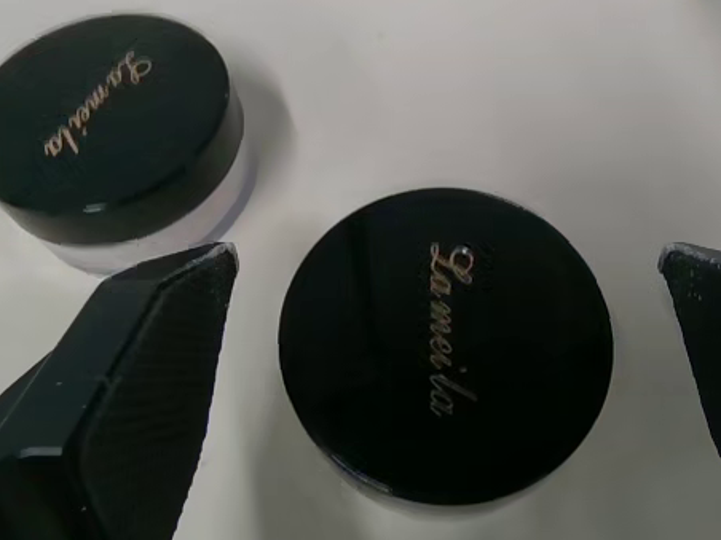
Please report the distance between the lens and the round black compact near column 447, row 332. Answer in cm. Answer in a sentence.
In this image, the depth of the round black compact near column 447, row 332 is roughly 9.6 centimeters.
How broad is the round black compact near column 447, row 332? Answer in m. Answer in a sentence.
Side to side, the width of the round black compact near column 447, row 332 is about 0.051 meters.
